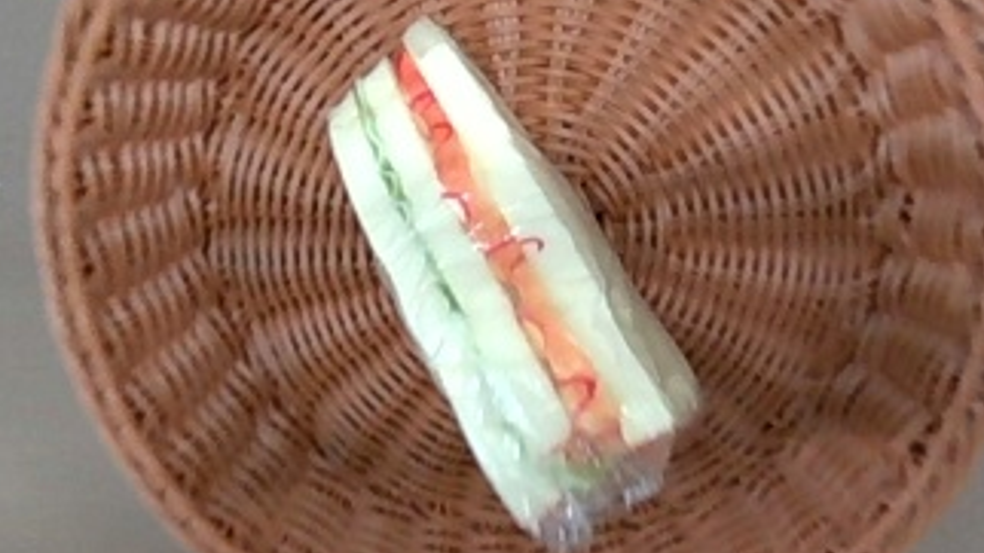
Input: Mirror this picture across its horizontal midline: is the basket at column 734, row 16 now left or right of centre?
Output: right
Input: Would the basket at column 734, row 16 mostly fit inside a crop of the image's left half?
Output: no
